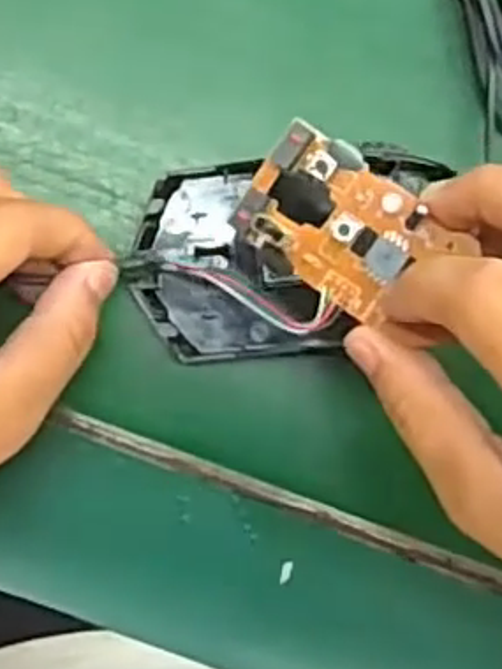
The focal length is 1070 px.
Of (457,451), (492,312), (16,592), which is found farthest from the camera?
(16,592)

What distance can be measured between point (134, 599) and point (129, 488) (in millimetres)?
34

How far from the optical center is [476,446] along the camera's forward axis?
26.9 cm

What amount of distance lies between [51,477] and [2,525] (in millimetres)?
20

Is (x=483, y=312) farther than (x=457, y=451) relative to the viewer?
No

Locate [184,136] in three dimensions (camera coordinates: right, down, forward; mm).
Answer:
(-22, -65, 347)

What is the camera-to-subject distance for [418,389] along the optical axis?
27.6 cm

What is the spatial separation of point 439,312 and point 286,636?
13.5 cm

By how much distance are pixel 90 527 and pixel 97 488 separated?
0.012 meters

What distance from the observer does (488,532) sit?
270 millimetres

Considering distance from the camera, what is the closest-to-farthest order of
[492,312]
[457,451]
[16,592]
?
[492,312] < [457,451] < [16,592]

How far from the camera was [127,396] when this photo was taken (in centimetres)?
34.5

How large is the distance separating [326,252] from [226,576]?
11.2 cm

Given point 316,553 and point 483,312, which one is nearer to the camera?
point 483,312

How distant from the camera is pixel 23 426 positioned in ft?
0.979

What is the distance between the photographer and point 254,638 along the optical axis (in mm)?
336

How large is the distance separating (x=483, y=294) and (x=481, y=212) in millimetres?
32

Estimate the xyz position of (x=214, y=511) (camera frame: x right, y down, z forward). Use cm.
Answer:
(-1.1, 5.5, 33.9)

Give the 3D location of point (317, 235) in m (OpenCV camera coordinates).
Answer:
(0.018, -0.027, 0.290)

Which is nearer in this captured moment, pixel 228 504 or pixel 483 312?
pixel 483 312

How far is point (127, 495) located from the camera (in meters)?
0.337

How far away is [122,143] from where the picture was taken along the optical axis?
1.131 feet

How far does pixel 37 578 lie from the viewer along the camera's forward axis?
33.2cm
